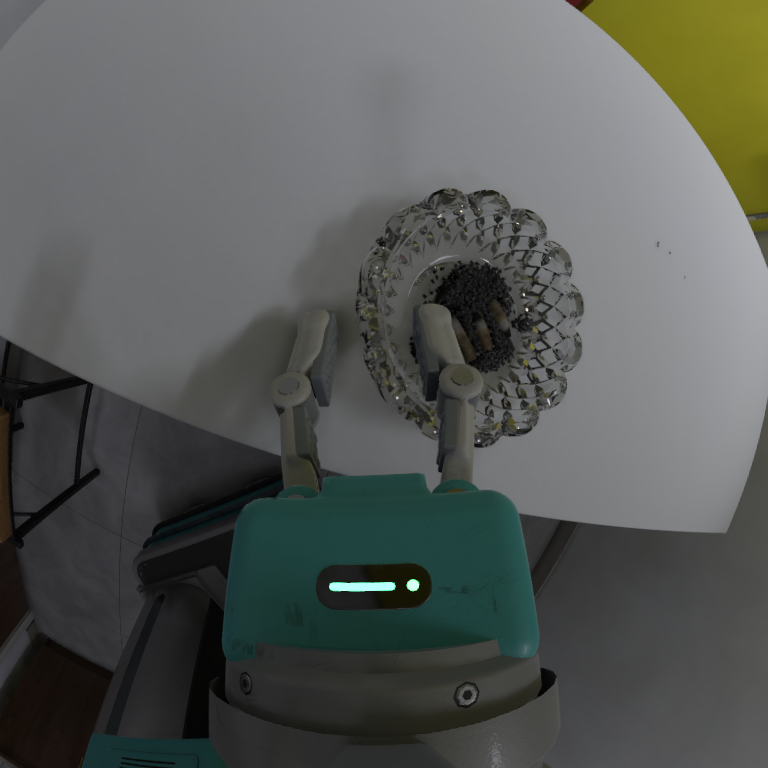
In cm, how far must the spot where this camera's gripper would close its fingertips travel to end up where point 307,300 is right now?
4.4

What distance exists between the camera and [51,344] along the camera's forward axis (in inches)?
4.35

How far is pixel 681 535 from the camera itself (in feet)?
2.370

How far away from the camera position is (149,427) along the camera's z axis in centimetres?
82.1

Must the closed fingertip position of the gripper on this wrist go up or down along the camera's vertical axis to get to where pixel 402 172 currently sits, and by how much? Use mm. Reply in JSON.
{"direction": "up", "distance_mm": 89}

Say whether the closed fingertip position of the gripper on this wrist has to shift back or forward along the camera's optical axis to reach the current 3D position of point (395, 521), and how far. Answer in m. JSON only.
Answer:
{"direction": "back", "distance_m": 0.063}

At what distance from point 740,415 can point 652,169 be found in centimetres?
37.9

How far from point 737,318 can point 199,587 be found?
3.737 feet

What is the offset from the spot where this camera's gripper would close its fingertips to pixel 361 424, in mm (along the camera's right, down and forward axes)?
(-7, 34, 36)

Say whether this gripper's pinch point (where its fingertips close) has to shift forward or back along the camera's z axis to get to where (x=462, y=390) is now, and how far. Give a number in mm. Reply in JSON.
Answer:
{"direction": "back", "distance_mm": 28}

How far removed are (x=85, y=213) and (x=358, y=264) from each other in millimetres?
147

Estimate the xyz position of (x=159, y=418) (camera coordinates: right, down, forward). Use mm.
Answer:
(-652, 100, 827)

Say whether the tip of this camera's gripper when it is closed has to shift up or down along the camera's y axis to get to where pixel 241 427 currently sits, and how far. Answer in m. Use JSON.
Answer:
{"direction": "down", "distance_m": 0.035}

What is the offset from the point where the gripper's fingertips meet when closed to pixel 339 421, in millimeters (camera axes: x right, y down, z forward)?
(-17, 32, 33)

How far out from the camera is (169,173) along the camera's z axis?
0.116 meters

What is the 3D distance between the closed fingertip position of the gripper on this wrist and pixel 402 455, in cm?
6.7

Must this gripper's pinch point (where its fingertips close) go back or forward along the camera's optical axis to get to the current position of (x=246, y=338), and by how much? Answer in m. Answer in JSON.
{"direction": "forward", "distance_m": 0.018}

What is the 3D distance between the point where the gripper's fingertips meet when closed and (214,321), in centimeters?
7.3

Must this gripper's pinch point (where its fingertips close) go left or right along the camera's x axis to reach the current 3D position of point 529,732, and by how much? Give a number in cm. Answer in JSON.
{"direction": "right", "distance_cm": 2.3}

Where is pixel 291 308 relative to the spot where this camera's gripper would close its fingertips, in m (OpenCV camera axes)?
(-0.037, -0.018, 0.022)
